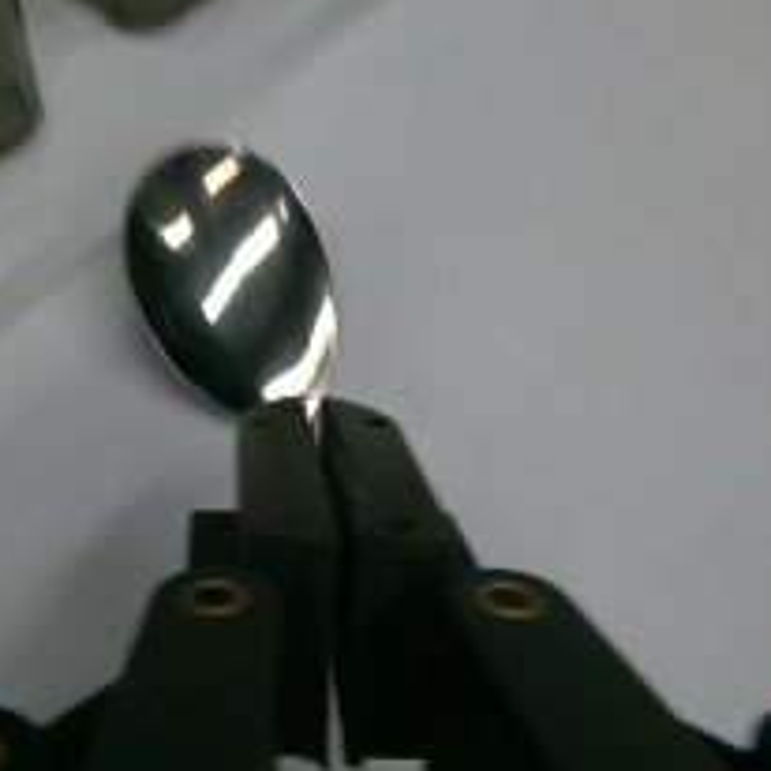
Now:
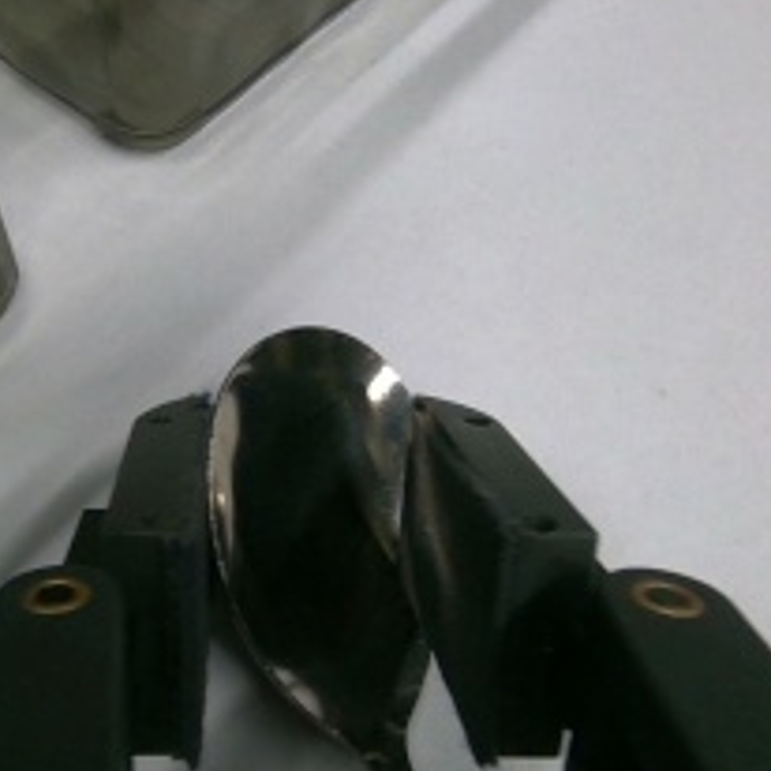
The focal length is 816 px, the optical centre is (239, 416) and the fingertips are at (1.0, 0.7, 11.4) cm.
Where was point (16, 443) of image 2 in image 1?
[38, 224]
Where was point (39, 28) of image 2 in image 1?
out of view
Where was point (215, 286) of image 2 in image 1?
[188, 125]
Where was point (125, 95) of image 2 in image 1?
out of view
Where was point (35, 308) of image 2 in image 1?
[54, 135]
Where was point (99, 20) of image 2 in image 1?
out of view
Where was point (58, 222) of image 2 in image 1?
[71, 80]
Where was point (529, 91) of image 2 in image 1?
out of view
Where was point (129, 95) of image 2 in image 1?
out of view
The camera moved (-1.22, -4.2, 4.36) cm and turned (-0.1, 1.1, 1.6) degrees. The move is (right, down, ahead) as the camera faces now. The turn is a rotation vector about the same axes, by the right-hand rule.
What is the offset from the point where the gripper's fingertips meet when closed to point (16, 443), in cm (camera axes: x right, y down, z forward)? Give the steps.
In image 1: (38, 224)
Lens distortion: small
With the camera's turn undone = (38, 224) rotated by (0.1, -1.1, -1.6) degrees = (16, 227)
Parallax in y = 227 - 443 = -216 px
Pixels from centre = 227 - 416 = -189 px
Depth = (focal length * move down - pixels from centre * move ahead) / parallax = (816 * (-4.2) - (-189) * 4.36) / (-216) = (-3427.2 - (-824.04)) / (-216) = -2603.16 / (-216) = 12.1 cm
Right of the camera = (x - centre x) * depth / focal length = (16 - 239) * 12.1 / 816 = -3.3 cm
Down from the camera = (y - centre y) * depth / focal length = (443 - 416) * 12.1 / 816 = 0.4 cm
Offset = (right, down, depth) - fingertips = (-3.3, 0.4, 12.1) - (1.0, 0.7, 11.4) = (-4.3, -0.3, 0.7) cm
Would closing now pinch that exact spot? maybe
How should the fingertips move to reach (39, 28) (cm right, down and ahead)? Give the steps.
In image 1: out of view, so can't triangulate
Estimated depth: about 13.4 cm
Right of the camera = (x - centre x) * depth / focal length = (39 - 239) * 13.4 / 816 = -3.3 cm
Down from the camera = (y - centre y) * depth / focal length = (28 - 416) * 13.4 / 816 = -6.4 cm
Offset = (right, down, depth) - fingertips = (-3.3, -6.4, 13.4) - (1.0, 0.7, 11.4) = (-4.3, -7.1, 2.0) cm
Would closing now pinch that exact spot? no
